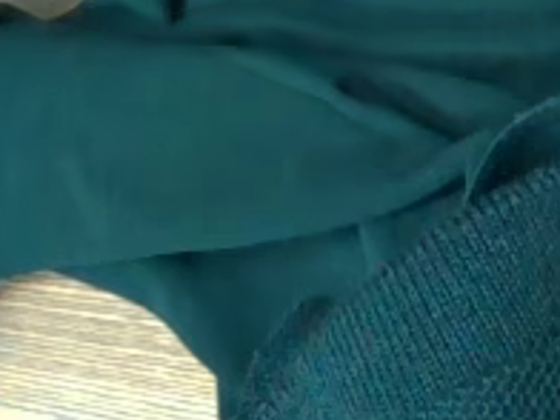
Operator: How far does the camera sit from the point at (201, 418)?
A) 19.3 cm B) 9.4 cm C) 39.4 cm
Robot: C
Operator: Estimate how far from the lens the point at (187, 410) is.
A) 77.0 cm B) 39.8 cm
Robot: B
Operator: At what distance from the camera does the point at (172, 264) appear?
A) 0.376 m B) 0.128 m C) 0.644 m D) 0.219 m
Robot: A
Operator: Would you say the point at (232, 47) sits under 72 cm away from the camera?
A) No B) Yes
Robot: B
